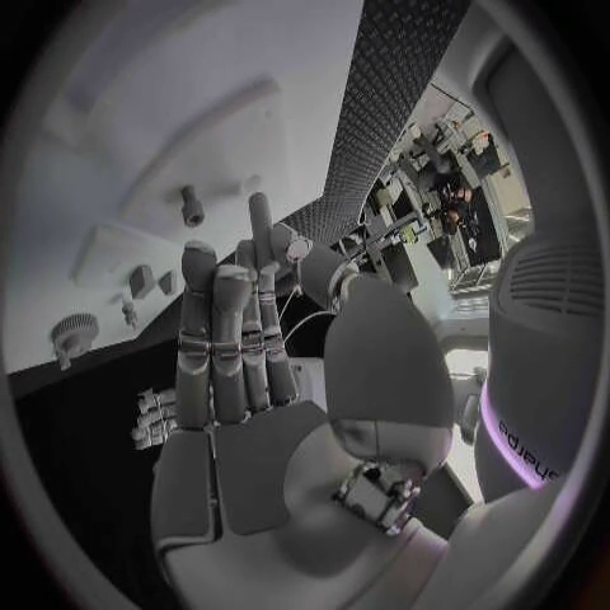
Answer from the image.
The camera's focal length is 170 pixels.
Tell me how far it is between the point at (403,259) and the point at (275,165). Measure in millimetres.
1254 mm
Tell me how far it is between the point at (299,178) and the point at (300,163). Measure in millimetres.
21 mm
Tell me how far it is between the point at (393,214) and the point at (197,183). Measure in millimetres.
1527 mm
